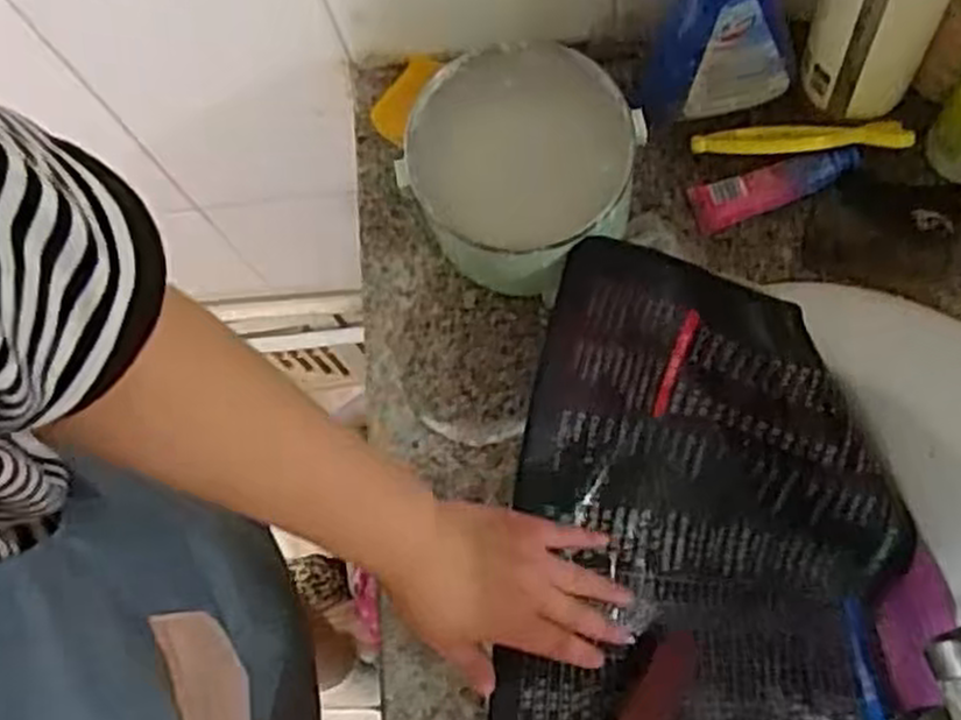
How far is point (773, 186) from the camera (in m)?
0.623
